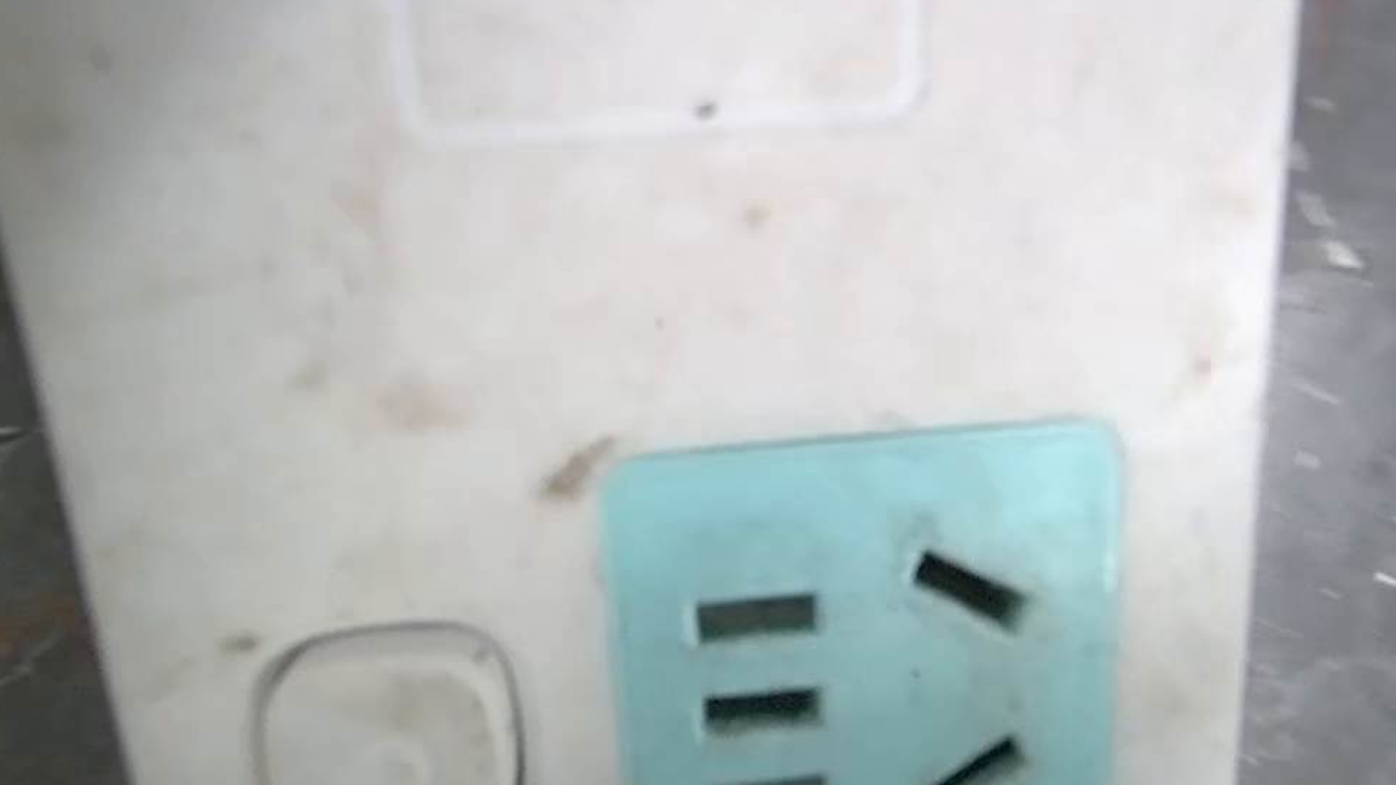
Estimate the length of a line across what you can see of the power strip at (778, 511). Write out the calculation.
Physical span ≈ 7.6 cm
Opposite edges: (67, 511), (1256, 511)
Span in pixels = 1256 - 67 = 1189 px
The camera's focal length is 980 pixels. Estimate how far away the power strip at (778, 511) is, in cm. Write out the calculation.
Distance from the camera = focal length · physical span / span in pixels = 980 · 7.6 / 1189 = 6.3 cm
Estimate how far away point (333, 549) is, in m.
0.060
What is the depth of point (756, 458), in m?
0.061
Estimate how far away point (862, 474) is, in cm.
6.2
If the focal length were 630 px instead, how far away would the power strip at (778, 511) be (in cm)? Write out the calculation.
Distance from the camera = focal length · physical span / span in pixels = 630 · 7.6 / 1189 = 4.0 cm
